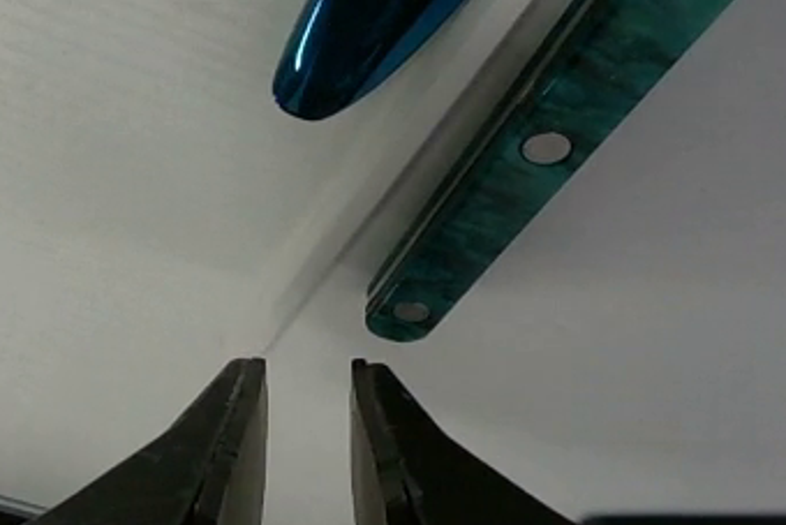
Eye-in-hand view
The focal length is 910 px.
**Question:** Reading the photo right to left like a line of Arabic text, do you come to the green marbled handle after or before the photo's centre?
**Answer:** Before.

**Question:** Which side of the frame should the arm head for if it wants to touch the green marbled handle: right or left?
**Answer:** Right.

